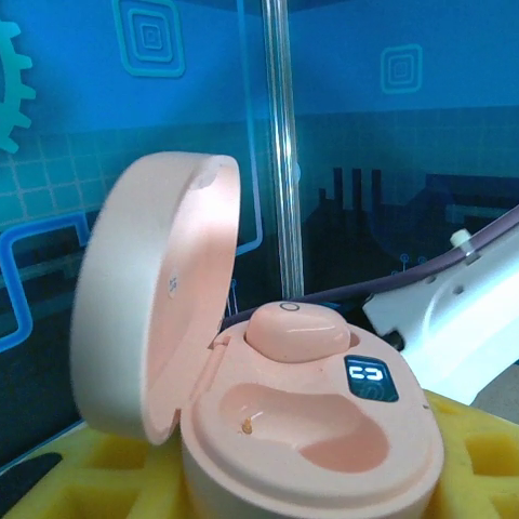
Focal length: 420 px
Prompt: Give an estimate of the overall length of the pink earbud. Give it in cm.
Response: 2.0

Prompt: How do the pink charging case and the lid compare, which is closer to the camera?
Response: lid

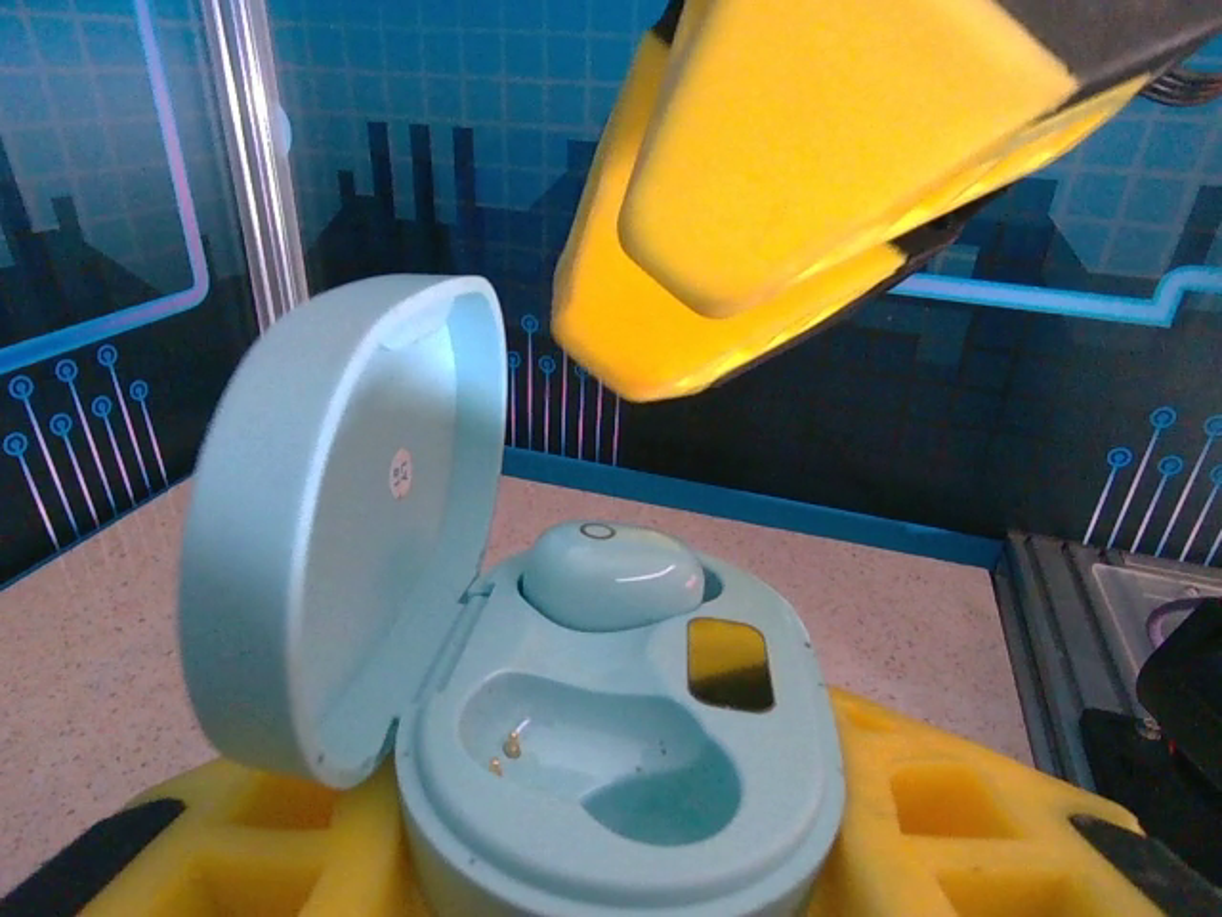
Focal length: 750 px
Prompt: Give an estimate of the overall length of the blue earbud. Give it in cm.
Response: 2.1

